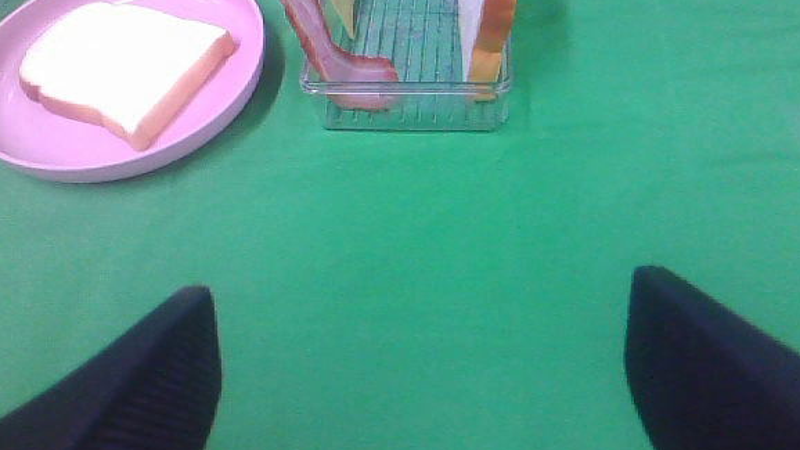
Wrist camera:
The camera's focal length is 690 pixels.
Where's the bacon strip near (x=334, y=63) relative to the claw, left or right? left
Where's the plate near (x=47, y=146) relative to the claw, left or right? left
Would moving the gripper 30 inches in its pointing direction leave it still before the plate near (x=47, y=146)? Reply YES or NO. NO
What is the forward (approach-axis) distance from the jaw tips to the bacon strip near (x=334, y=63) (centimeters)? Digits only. 36.0
